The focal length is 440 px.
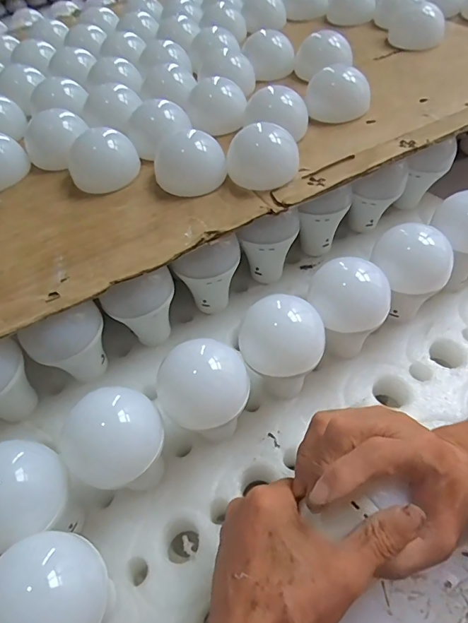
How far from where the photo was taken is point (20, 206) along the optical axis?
1.322 ft

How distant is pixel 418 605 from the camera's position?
34.4 cm

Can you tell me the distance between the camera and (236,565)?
0.242 metres

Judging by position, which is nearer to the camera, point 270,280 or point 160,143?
point 160,143

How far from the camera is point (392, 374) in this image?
15.64 inches

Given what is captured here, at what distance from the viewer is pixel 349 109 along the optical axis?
45.8cm

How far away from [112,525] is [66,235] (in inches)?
9.28

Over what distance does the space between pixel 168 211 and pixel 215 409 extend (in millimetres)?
184

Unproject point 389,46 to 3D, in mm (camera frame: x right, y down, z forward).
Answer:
(201, -341, 566)

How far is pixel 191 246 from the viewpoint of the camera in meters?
0.361

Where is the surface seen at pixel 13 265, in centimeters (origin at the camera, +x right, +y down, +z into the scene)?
(-18.2, -3.8, 36.1)

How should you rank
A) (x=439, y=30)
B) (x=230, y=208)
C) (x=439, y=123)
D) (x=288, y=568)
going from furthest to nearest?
1. (x=439, y=30)
2. (x=439, y=123)
3. (x=230, y=208)
4. (x=288, y=568)

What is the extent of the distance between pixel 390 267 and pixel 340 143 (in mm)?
146

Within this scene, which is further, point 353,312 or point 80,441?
point 353,312

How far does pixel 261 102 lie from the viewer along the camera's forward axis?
1.450 ft

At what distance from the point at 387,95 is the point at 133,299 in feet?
1.158

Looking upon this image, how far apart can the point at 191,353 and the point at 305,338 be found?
8.6 centimetres

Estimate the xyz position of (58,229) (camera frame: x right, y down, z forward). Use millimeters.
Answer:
(-152, -71, 380)

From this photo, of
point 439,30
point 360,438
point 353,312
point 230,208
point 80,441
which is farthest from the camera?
point 439,30

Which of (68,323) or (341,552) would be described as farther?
(68,323)

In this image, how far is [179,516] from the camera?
1.088 feet

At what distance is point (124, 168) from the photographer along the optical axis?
0.414 metres

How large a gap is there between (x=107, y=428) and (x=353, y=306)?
8.10 inches
